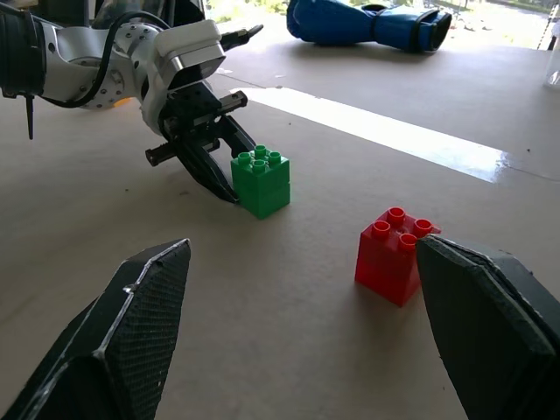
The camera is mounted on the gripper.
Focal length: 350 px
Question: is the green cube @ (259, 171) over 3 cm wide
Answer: yep

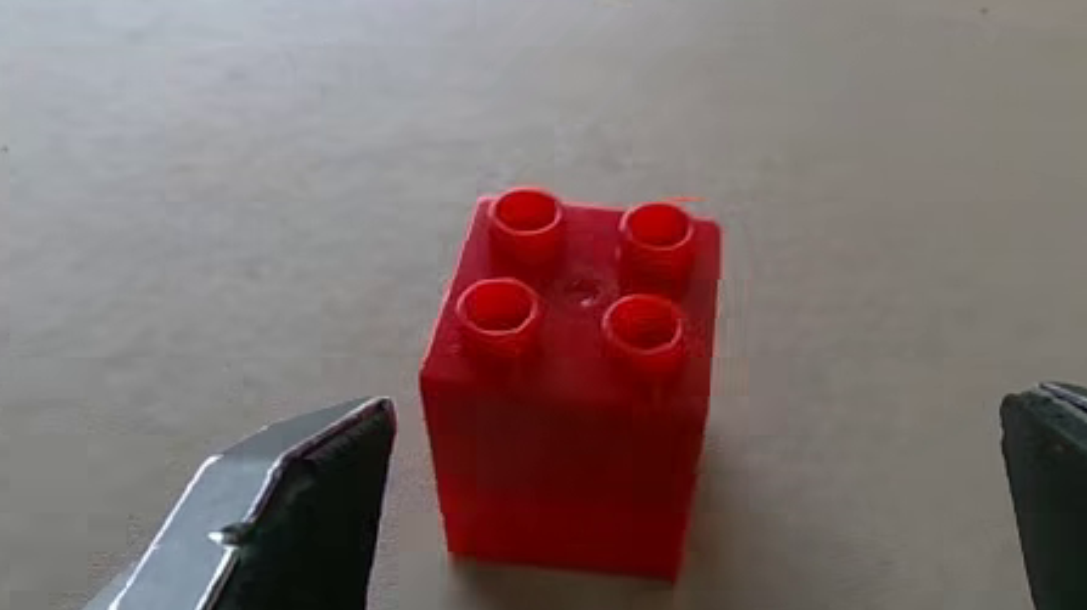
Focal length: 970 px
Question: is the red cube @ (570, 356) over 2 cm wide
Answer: yep

